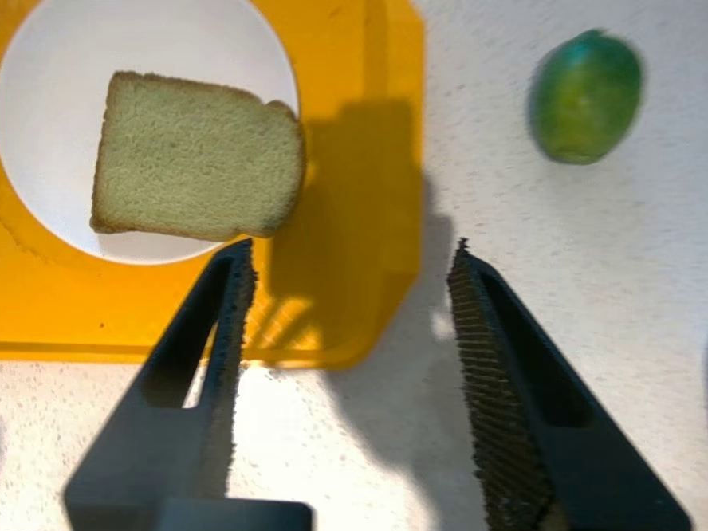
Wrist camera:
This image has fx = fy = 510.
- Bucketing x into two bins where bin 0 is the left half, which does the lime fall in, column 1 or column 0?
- column 1
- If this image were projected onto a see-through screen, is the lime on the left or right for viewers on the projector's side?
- right
